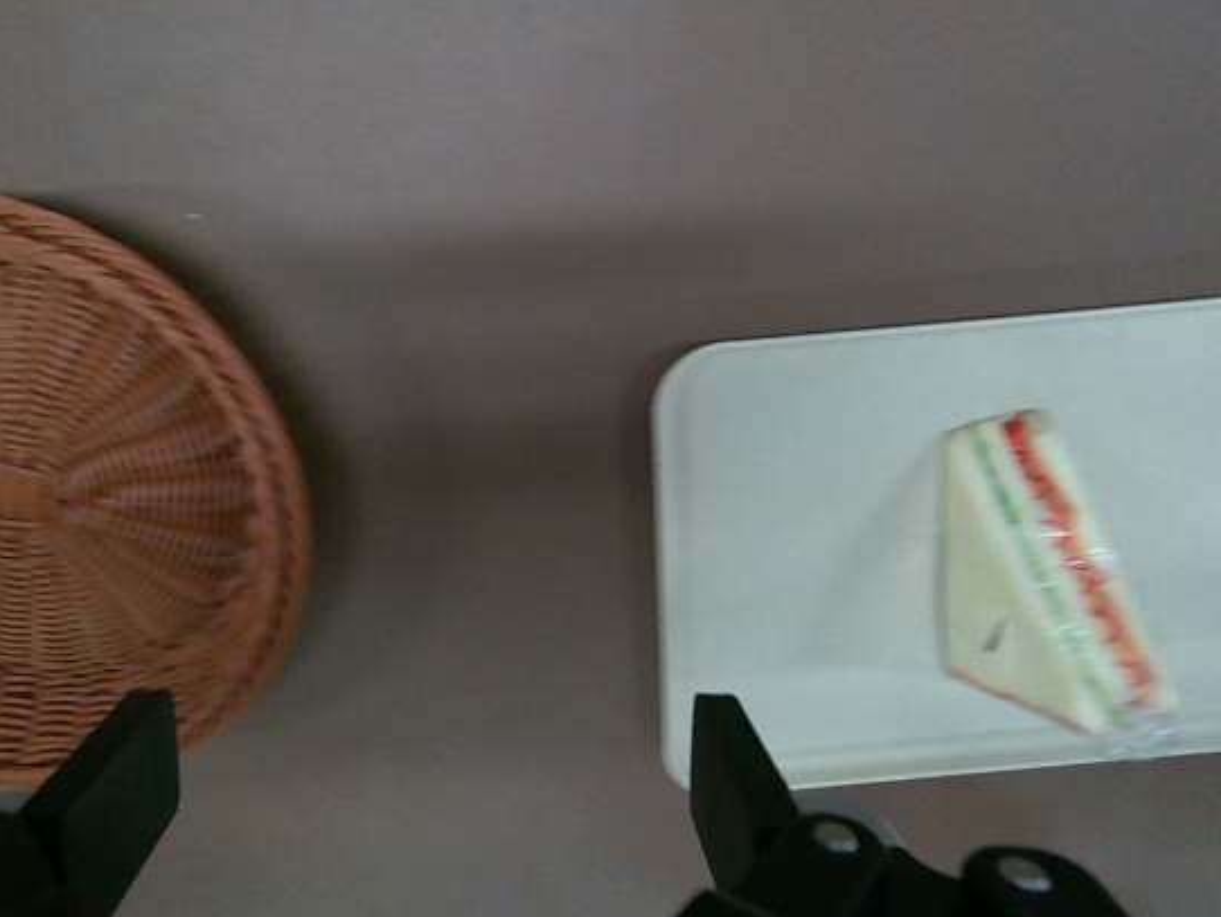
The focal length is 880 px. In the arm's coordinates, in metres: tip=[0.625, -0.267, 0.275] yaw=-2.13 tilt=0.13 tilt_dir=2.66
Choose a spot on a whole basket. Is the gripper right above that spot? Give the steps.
Whole basket: pixel (7, 481)
Spot straight below the gripper: (471, 370)
Offset right in the image ≈ -0.229 m
Offset up in the image ≈ -0.050 m
Image right, in the arm's axes = (cos(yaw), sin(yaw)) = (cos(-2.13), sin(-2.13)) = (-0.531, -0.848)
Image up, in the arm's axes = (-sin(yaw), cos(yaw)) = (0.848, -0.531)
Move = offset right · image right + offset up · image up = -0.229 · (-0.531, -0.848) + (-0.050) · (0.848, -0.531) = (0.079, 0.221) m
Target = tip + move = (0.625, -0.267) + (0.079, 0.221) = (0.704, -0.046) m
Length of the move = √(0.079² + 0.221²) = 0.235 m
Lined up (within 0.02 m)? 0.235 ≥ 0.02, so no
